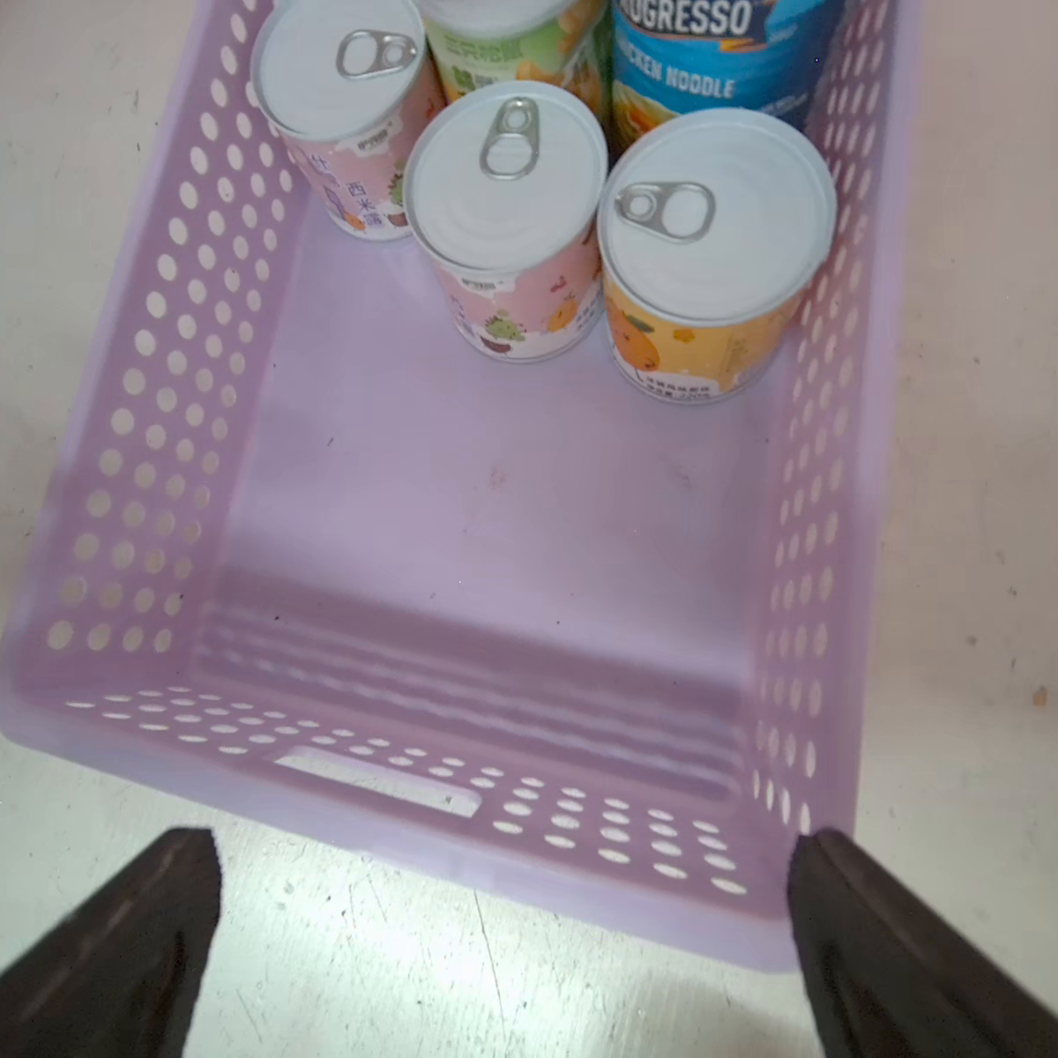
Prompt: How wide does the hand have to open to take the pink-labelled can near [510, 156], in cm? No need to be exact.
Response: 7 cm.

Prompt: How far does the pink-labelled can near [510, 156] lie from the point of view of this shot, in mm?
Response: 221 mm.

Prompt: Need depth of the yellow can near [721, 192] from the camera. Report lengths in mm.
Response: 204 mm.

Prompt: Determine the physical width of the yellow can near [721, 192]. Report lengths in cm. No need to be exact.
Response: 8 cm.

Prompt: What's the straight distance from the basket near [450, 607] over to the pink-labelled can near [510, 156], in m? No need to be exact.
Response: 0.17 m.

